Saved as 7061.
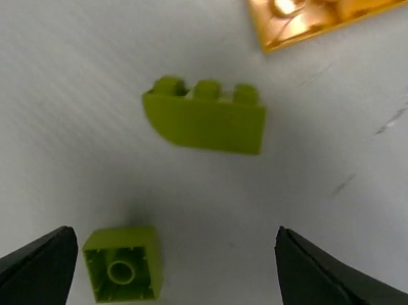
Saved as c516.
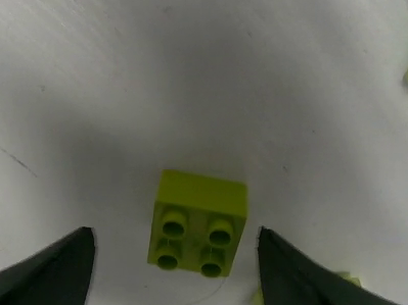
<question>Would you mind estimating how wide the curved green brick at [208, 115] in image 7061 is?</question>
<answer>~27 millimetres</answer>
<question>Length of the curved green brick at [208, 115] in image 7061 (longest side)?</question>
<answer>~46 millimetres</answer>
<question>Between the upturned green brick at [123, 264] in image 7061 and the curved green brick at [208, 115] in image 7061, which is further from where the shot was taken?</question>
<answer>The upturned green brick</answer>
